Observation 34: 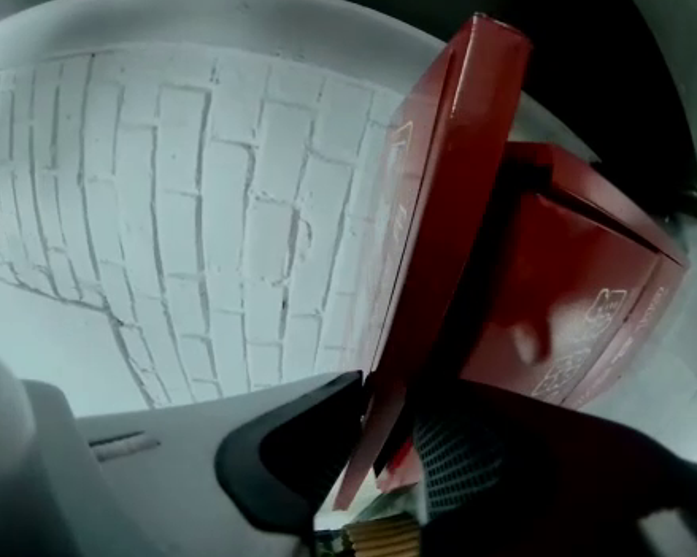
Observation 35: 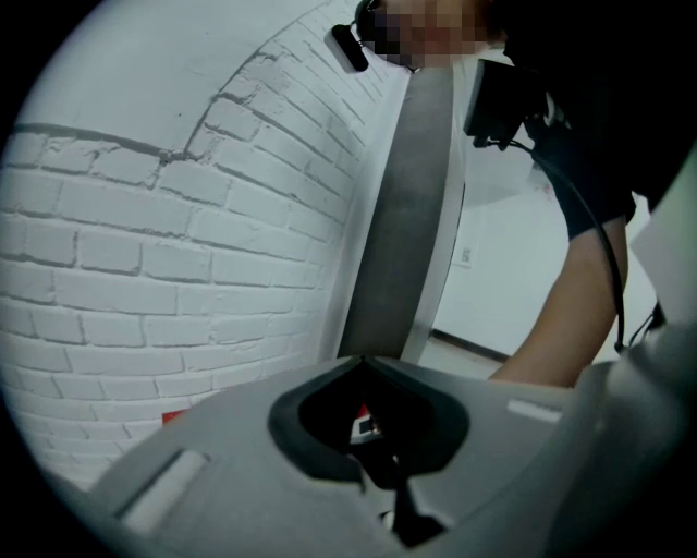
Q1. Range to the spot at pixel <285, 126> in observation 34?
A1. About 10.1 inches.

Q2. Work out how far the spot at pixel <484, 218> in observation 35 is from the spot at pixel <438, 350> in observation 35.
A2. Estimated: 94.2 inches.

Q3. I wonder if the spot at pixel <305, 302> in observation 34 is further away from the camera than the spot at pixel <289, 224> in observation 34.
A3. yes

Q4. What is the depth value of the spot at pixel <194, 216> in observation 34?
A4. The spot at pixel <194, 216> in observation 34 sits about 12.2 inches away.

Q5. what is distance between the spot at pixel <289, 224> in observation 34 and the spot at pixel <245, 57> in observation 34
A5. Just about 8.5 inches.

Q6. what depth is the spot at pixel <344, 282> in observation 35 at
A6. It's 19.6 inches away.

